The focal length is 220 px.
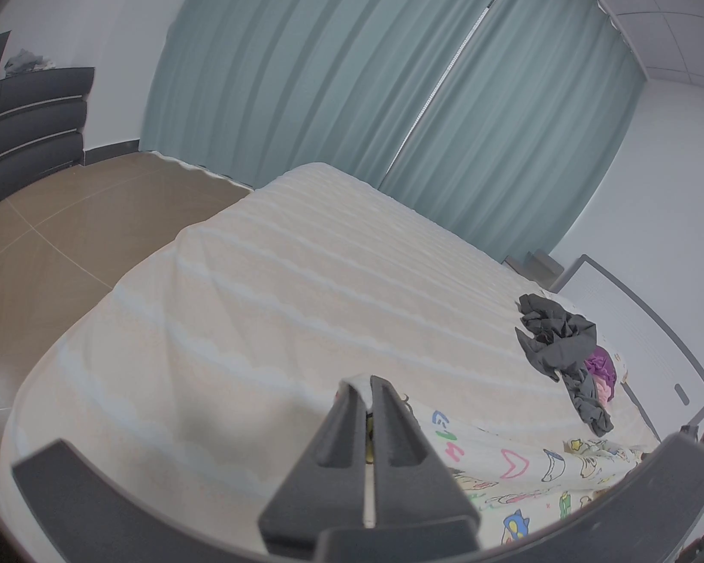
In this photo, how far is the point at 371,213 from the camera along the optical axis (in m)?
0.648

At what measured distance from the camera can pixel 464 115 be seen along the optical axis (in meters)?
0.979

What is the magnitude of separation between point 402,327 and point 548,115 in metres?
1.746

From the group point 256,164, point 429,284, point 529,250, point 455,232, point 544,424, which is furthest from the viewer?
point 529,250

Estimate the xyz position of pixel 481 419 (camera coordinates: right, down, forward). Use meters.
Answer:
(0.148, 0.165, 0.213)

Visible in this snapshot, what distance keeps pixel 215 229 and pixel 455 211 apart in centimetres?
141.3

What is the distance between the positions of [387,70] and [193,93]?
1189 millimetres

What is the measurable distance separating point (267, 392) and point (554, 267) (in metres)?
2.132

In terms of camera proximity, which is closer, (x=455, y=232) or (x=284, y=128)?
(x=284, y=128)

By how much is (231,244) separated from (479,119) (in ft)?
4.778

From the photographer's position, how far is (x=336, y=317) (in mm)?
253

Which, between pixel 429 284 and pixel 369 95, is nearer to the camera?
pixel 429 284

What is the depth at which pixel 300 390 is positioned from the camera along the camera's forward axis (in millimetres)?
167

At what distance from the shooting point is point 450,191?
4.087 ft

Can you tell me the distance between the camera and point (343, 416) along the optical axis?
0.067m

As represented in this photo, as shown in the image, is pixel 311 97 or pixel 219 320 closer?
pixel 219 320

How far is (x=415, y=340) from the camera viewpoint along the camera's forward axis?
0.282m

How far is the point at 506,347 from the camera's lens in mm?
383

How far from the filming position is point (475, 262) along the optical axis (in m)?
0.844

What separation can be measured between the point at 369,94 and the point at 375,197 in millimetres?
665

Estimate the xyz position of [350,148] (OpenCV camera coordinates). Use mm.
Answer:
(-18, -751, 1135)

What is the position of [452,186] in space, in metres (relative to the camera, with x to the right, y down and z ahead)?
(0.625, -0.589, 1.228)

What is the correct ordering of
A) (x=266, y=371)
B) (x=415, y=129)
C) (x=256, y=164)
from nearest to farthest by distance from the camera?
(x=266, y=371) → (x=415, y=129) → (x=256, y=164)
